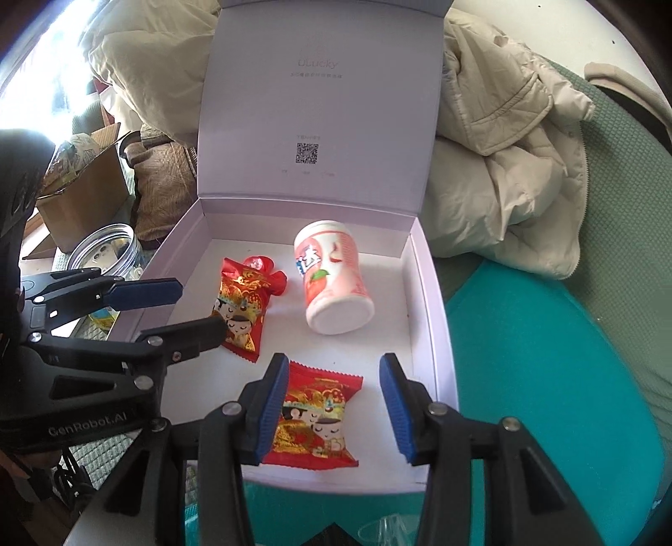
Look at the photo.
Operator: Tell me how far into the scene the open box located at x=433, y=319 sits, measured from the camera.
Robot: roughly 171 millimetres
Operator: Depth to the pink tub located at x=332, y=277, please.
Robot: roughly 178 millimetres
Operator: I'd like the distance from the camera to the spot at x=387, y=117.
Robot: roughly 184 millimetres
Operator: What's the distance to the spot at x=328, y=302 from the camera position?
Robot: roughly 171 millimetres
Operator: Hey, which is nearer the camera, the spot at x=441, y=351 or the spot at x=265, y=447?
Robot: the spot at x=265, y=447
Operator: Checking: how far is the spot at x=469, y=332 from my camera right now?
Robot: roughly 218 millimetres
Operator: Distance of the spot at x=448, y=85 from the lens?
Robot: roughly 166 millimetres
